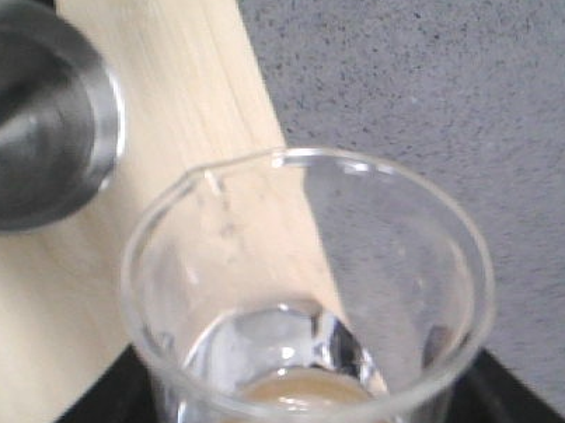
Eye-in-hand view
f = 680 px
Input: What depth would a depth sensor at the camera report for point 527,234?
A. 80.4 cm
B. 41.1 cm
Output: B
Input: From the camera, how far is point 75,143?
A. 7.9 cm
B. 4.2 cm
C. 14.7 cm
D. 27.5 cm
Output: C
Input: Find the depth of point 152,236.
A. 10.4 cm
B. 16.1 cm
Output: B
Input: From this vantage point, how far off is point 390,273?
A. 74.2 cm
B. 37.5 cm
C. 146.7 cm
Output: B
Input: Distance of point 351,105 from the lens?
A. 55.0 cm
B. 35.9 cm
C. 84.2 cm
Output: B
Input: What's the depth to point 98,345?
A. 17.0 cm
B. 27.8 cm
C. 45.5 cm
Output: B
